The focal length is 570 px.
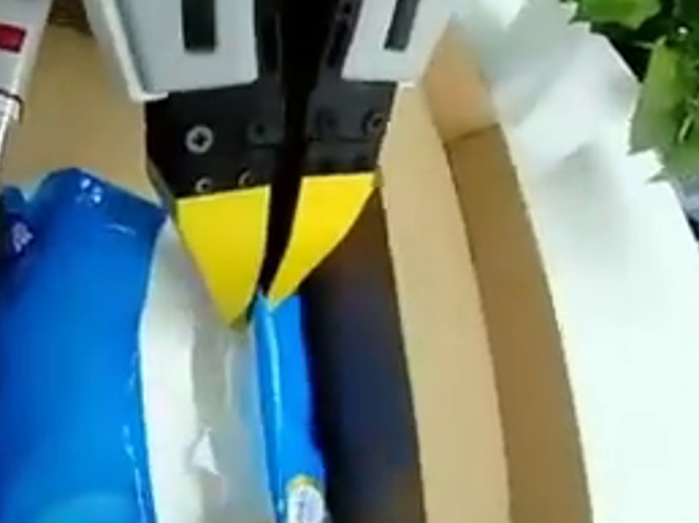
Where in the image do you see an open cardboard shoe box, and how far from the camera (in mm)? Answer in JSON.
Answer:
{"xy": [489, 291], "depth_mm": 309}

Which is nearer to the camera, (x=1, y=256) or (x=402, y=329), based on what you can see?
(x=1, y=256)

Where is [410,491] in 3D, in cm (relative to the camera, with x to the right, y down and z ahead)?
(1.6, 5.8, 13.5)

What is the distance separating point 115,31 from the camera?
3.22 inches

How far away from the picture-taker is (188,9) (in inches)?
3.40

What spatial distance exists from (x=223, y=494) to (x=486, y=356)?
0.198 m

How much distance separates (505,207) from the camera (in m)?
0.325

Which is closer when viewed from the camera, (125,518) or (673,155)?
(125,518)

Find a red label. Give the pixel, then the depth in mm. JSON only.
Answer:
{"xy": [6, 39], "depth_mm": 181}

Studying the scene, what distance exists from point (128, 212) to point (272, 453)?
0.068m

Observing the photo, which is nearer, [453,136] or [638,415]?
[453,136]

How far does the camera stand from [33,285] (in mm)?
113

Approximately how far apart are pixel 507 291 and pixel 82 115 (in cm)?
23.1

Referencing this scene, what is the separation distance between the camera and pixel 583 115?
0.490m

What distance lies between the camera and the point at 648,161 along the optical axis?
0.876 m

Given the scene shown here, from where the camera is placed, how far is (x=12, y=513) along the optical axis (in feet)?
0.288

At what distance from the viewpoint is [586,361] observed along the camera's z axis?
1.310 ft

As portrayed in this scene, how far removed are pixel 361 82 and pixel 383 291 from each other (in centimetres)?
6.7

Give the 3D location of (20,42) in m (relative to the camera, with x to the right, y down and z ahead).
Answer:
(-0.127, -0.087, 0.185)
